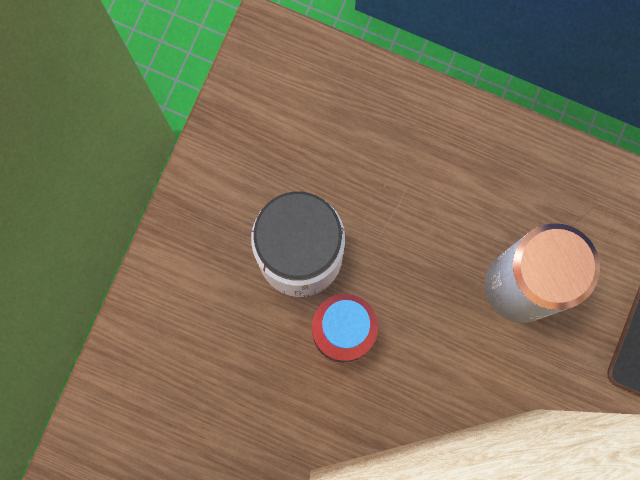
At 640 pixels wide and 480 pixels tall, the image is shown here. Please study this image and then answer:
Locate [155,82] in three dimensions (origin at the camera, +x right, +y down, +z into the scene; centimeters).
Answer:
(-24.3, -23.2, 175.4)

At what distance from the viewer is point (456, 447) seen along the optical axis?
68.0 cm

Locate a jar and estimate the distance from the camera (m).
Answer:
(298, 243), 0.743 m

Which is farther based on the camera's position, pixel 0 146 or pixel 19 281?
pixel 19 281

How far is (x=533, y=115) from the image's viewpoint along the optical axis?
0.868 m

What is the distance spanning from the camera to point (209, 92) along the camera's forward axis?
2.856ft

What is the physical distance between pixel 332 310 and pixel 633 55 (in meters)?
0.881

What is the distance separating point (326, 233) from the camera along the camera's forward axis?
0.744 metres

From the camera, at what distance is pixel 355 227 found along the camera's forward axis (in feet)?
2.813

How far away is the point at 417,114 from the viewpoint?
0.869 m

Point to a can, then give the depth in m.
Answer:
[543, 274], 0.718 m

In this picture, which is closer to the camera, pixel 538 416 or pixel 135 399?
pixel 538 416

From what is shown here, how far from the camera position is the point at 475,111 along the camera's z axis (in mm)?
869

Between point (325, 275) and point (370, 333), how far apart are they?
0.156 feet

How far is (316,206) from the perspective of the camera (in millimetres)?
746

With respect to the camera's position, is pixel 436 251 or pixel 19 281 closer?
pixel 436 251

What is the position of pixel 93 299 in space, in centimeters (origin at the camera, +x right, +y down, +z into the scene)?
(-31.5, 8.3, 165.6)

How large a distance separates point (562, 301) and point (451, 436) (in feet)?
0.442

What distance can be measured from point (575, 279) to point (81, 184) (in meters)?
0.764
